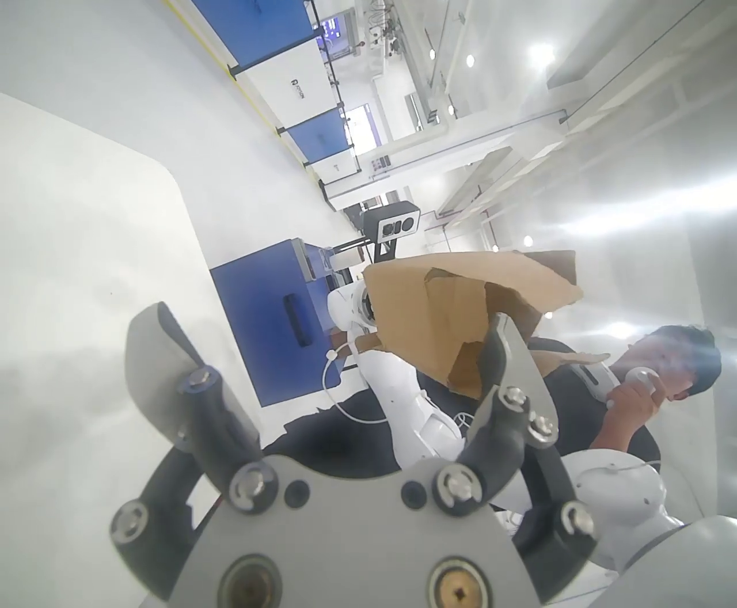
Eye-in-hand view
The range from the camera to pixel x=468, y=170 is 6.900 m.
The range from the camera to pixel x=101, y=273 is 0.346 m.
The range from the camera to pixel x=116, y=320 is 0.348 m.
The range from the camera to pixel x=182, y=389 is 0.076 m.
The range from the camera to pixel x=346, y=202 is 6.696 m.
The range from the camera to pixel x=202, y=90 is 2.259 m.
